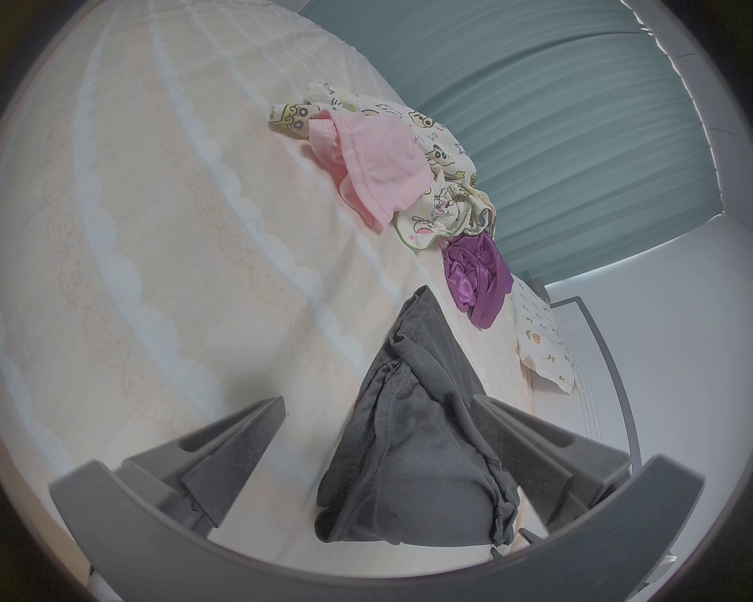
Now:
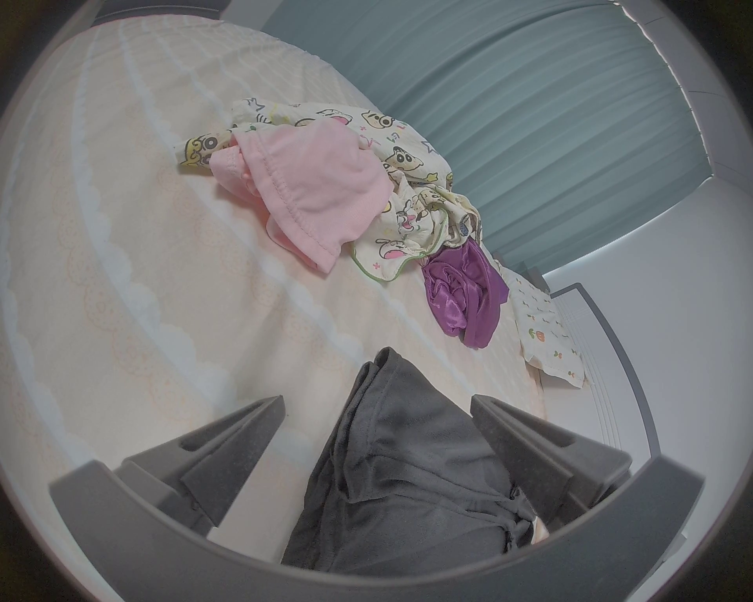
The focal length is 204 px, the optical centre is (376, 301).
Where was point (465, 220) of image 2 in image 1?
[484, 213]
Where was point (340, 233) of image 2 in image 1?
[394, 202]
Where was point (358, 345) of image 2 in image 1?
[398, 290]
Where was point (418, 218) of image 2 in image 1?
[447, 205]
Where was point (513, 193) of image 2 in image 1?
[526, 203]
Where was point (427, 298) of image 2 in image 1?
[445, 274]
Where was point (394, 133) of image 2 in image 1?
[434, 133]
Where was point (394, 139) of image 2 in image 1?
[433, 138]
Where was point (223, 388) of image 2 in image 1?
[310, 291]
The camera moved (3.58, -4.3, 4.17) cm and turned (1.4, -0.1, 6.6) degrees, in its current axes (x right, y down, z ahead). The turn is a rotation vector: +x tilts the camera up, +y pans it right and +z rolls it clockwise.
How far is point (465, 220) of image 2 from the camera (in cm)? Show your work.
In image 1: (484, 213)
Lens distortion: too large to triangulate
Depth ≈ 24.1 cm
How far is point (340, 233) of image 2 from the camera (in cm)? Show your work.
In image 1: (394, 202)
Lens distortion: small
Corrected for the turn = (394, 202) rotated by (-1.4, 0.1, -6.6) degrees = (383, 207)
Shift in x = 383 − 340 = 43 px
Pixels from centre = 383 − 376 = 7 px
Depth = (focal length × move right − pixels from centre × move ahead) / shift = (204 × 3.58 − 7 × 4.17) / 43 = (730.32 − 29.19) / 43 = 701.13 / 43 = 16.3 cm
